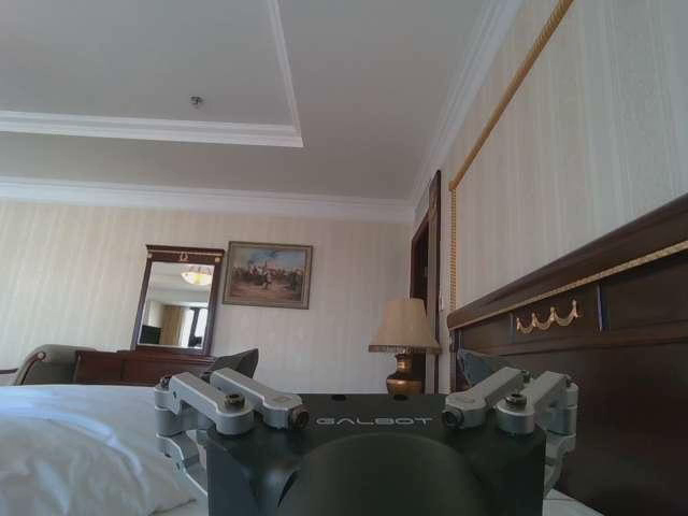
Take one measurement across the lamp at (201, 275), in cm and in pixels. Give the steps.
True size ≈ 27.9 cm
Opposite edges: (182, 275), (212, 275)
Apparent size = 212 - 182 = 30 px
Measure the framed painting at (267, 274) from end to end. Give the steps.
True size ≈ 77.2 cm
Opposite edges: (227, 272), (309, 277)
Apparent size = sqrt((309 - 227)^2 + (277 - 272)^2) = 82 px
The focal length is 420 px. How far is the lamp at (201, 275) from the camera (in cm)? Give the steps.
Distance from the camera = focal length * true size / apparent size = 420 * 27.9 / 30 = 390.6 cm
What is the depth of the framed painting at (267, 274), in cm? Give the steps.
Distance from the camera = focal length * true size / apparent size = 420 * 77.2 / 82 = 395.4 cm
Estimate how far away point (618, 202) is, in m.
0.901
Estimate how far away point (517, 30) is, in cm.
159.8
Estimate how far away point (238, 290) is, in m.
3.882
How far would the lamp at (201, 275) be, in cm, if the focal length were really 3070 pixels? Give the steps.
Distance from the camera = focal length * true size / apparent size = 3070 * 27.9 / 30 = 2855.1 cm
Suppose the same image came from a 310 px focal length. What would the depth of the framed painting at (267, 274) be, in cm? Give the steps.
Distance from the camera = focal length * true size / apparent size = 310 * 77.2 / 82 = 291.9 cm
